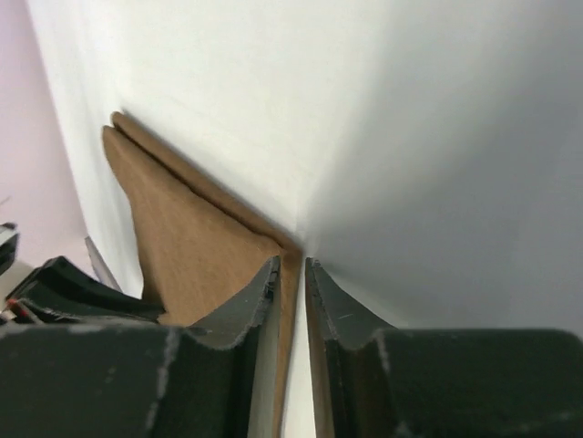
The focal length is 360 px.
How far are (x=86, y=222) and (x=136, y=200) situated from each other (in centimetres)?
47.7

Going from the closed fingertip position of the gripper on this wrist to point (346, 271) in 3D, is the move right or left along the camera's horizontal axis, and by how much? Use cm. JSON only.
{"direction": "right", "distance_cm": 2.4}

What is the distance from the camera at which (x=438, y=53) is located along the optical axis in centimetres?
9.8

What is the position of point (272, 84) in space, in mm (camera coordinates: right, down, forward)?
(-9, -54, 154)

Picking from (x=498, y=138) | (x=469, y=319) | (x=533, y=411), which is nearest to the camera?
(x=533, y=411)

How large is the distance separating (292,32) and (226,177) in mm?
95

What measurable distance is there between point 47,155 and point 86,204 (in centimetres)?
12.4

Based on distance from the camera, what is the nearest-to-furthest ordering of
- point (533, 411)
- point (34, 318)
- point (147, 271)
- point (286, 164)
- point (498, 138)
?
1. point (533, 411)
2. point (498, 138)
3. point (286, 164)
4. point (34, 318)
5. point (147, 271)

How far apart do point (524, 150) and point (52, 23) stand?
0.527m

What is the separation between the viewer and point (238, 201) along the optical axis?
207 mm

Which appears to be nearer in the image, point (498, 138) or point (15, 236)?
point (498, 138)

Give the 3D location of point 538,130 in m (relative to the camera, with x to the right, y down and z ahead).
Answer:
(0.058, -0.019, 0.085)

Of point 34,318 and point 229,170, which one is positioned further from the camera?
point 34,318

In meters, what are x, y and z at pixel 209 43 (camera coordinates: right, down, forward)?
(-0.042, -0.084, 0.181)

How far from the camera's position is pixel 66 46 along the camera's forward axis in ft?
1.352

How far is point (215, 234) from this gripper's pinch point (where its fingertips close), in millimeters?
83

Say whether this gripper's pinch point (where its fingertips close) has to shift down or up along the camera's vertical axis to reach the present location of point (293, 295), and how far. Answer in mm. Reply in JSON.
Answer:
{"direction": "down", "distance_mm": 25}

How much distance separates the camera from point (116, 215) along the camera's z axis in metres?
0.458

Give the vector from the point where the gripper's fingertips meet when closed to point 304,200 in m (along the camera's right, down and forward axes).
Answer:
(0.006, -0.022, 0.011)

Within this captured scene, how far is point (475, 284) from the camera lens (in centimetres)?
11.0

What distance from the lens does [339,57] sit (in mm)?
124

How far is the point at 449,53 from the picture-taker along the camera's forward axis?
0.096 m

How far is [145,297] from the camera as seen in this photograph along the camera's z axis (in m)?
0.414

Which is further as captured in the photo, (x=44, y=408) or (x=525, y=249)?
(x=525, y=249)

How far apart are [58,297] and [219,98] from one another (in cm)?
28.2

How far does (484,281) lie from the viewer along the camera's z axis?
10.7cm

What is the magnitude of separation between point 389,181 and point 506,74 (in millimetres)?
46
